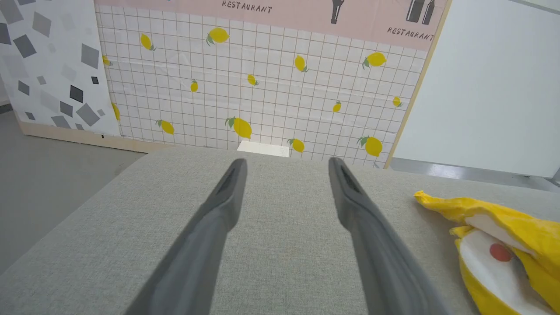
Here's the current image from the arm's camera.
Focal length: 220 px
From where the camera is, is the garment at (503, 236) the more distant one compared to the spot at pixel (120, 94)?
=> no
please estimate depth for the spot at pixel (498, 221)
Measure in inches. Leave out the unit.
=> 9
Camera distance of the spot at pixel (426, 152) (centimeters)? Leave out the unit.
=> 119
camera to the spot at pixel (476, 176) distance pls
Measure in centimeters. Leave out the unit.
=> 124
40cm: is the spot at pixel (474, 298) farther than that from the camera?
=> no
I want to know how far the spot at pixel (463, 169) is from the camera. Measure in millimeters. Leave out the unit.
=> 1230
